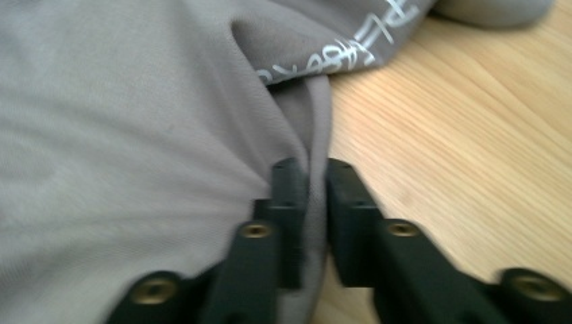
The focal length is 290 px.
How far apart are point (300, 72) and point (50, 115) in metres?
0.09

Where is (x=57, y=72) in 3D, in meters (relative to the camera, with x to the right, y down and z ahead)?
(-0.084, -0.033, 0.107)

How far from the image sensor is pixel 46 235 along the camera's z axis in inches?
3.38

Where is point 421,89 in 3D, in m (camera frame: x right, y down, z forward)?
(0.065, -0.035, 0.141)

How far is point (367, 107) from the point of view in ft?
0.44

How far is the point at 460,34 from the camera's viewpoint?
0.507ft

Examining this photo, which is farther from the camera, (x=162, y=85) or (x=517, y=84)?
(x=517, y=84)

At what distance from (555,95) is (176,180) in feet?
0.59

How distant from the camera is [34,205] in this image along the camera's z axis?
0.09m

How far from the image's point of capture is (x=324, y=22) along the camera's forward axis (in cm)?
13.1

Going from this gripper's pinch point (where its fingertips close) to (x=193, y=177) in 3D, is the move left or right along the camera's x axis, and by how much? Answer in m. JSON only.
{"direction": "left", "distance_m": 0.038}

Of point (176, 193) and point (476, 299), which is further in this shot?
point (176, 193)

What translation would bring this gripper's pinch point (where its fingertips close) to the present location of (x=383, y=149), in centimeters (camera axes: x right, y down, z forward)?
(3.4, -1.2, 1.6)

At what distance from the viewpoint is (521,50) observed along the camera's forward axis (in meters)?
0.15

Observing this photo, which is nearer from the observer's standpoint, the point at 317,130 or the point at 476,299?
the point at 476,299

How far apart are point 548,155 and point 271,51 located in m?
0.13

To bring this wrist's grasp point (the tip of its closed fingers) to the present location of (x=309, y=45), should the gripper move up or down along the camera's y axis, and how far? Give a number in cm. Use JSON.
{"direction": "up", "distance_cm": 5.0}

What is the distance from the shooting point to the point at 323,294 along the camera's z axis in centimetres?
8.7

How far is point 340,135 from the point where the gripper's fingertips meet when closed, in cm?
2.9

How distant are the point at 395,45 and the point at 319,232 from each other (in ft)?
0.33

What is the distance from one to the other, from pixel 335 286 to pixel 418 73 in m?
0.11

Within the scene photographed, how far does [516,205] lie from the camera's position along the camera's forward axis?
12.2cm

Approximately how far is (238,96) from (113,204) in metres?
0.05

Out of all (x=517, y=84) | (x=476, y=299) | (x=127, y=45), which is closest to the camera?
(x=476, y=299)

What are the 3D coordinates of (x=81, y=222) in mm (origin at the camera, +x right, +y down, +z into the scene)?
(-61, 18, 88)

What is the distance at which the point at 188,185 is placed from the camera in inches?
3.65

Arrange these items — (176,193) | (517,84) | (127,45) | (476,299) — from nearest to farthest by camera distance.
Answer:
(476,299) → (176,193) → (127,45) → (517,84)
